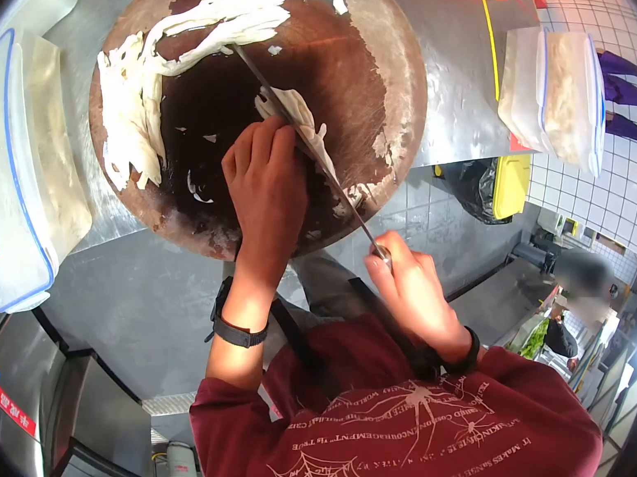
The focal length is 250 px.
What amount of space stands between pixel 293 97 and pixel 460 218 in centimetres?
179.3

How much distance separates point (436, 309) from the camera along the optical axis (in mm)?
249

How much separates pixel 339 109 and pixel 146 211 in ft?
0.853

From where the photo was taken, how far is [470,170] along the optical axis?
1.043 metres

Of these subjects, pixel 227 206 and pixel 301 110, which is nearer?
pixel 301 110

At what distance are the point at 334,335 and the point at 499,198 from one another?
106.8 cm

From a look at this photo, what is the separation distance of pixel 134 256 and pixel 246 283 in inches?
48.93

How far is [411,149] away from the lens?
1.110ft

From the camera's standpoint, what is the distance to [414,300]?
0.804 feet

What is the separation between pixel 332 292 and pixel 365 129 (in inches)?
15.40

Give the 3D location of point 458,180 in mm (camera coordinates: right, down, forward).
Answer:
(703, -290, 1110)

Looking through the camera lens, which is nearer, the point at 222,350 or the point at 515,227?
the point at 222,350

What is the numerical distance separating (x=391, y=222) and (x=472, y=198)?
0.510m

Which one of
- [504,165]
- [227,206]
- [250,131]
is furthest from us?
[504,165]

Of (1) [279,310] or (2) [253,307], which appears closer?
(2) [253,307]

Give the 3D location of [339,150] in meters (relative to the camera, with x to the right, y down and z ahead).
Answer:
(0.026, -0.110, 0.302)

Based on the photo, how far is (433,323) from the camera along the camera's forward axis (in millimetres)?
252

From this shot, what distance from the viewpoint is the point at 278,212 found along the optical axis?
238 millimetres

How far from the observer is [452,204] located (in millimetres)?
1588

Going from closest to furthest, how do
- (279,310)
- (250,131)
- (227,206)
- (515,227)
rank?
(250,131) → (227,206) → (279,310) → (515,227)

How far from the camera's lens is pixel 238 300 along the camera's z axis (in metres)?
0.268

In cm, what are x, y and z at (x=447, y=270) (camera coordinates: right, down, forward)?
(101.0, 25.6, 178.8)

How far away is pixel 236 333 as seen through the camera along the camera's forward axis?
26.0 cm
